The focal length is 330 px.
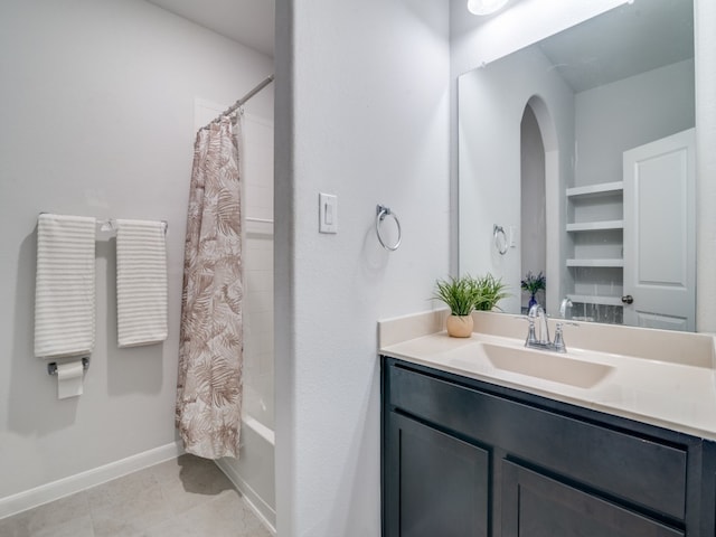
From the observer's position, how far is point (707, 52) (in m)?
1.01

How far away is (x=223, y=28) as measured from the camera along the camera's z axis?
210 cm

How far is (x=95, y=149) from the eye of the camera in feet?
5.68

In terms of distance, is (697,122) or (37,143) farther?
(37,143)

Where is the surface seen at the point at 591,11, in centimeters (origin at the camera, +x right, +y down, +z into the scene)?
(86, -94, 121)

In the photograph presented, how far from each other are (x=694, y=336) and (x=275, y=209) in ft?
4.46

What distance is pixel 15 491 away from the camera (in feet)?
4.98

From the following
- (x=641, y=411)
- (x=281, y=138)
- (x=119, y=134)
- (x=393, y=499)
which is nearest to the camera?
(x=641, y=411)

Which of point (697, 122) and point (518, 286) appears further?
point (518, 286)

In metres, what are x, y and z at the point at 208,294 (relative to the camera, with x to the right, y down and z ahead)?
(-0.79, 0.14, 1.74)

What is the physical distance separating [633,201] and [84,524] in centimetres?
258

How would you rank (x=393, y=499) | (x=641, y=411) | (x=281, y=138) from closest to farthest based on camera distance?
(x=641, y=411) → (x=281, y=138) → (x=393, y=499)

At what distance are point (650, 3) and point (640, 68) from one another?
7.7 inches

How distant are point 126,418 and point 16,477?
45 cm

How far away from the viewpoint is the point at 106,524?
1450mm

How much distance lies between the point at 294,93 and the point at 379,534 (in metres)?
1.59

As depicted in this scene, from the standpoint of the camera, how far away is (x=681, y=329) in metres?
1.06

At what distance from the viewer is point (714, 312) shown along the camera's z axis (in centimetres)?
101

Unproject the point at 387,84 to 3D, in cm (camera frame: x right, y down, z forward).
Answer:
(12, -71, 128)

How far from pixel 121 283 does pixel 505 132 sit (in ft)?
6.85

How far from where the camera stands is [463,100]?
1.57 metres

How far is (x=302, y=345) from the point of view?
1016 millimetres

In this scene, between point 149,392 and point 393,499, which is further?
point 149,392
